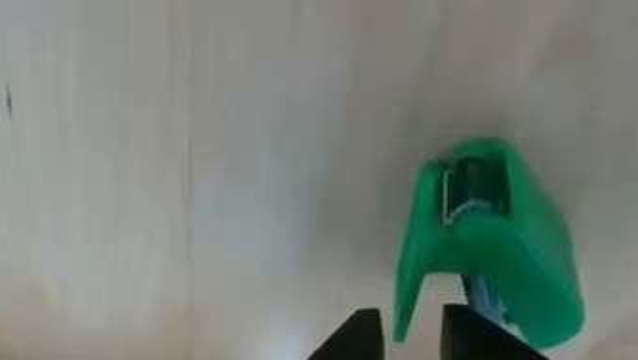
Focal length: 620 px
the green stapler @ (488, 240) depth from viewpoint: 9.3 centimetres
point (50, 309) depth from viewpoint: 14.8 centimetres
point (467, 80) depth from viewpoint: 9.0 centimetres
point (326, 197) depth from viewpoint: 11.1 centimetres
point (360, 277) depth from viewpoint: 12.8 centimetres
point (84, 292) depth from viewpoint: 14.1 centimetres
